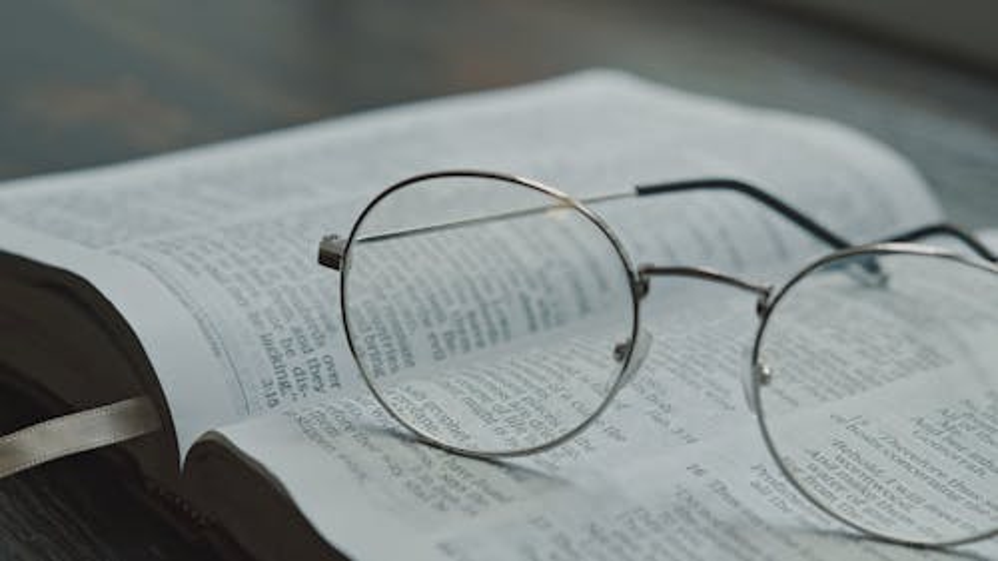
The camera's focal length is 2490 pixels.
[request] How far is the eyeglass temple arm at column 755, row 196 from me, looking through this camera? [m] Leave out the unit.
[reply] 0.511
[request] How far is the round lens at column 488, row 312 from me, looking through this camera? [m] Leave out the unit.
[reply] 0.456
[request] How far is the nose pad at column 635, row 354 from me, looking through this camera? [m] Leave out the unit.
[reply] 0.429
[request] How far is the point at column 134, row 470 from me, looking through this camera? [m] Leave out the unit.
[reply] 0.423
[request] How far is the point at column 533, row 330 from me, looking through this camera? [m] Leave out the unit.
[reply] 0.459
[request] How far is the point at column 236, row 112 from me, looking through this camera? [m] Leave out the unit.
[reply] 0.626
